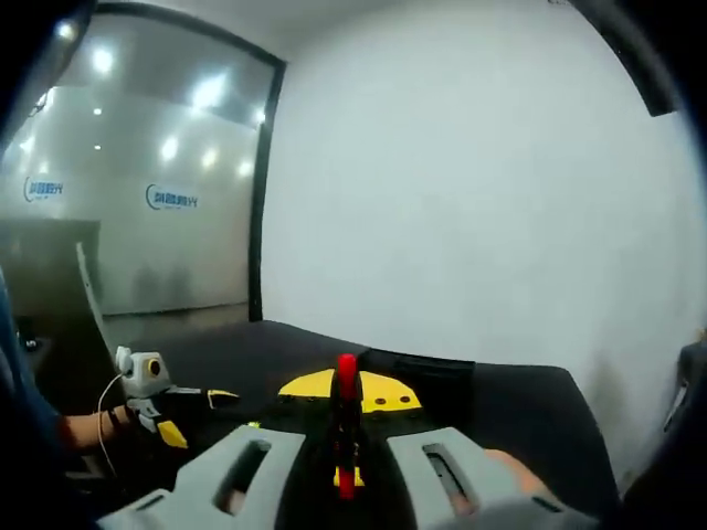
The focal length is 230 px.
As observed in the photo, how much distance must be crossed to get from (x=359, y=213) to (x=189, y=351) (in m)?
0.707

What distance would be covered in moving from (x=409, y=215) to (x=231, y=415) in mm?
669

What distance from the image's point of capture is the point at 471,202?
0.569 metres

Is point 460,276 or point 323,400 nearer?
point 323,400

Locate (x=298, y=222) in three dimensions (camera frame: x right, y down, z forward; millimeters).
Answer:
(-211, -168, 912)

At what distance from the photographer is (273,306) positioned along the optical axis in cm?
100.4

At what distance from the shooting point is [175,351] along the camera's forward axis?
1.701 ft

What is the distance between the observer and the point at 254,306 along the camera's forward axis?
1.042 metres

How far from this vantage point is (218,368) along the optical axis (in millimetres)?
489

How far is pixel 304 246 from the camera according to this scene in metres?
0.896

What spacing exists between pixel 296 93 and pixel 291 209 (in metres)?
0.662

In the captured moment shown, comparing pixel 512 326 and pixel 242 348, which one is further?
pixel 242 348

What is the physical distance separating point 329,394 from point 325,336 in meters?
0.790

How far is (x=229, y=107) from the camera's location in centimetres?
84.4

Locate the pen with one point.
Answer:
[347, 425]

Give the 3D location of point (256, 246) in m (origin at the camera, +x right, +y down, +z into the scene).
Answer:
(-0.447, -0.083, 1.040)

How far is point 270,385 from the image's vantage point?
17.54 inches

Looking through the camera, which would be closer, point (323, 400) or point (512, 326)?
point (323, 400)
